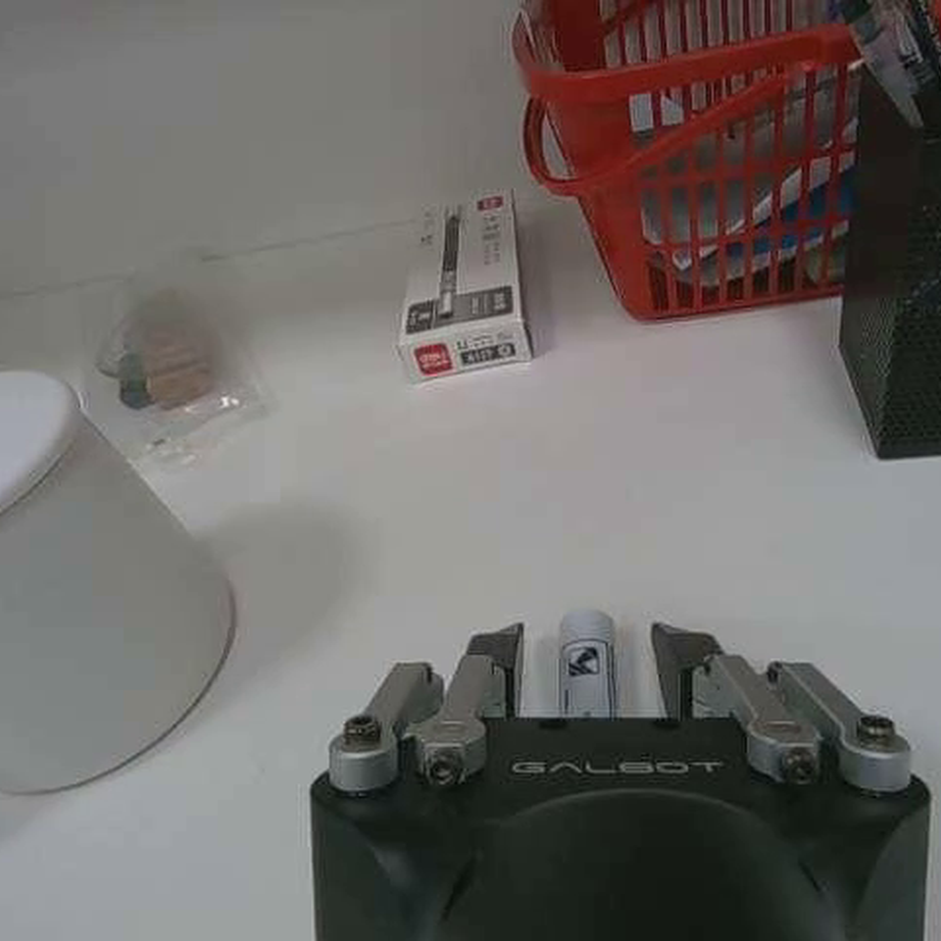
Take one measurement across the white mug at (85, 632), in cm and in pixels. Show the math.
Physical span ≈ 10.8 cm
Endpoints: (85, 416), (85, 783)
Span in the image = 783 - 416 = 367 px
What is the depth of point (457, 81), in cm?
42.8
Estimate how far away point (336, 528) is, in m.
0.292
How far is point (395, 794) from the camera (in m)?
0.115
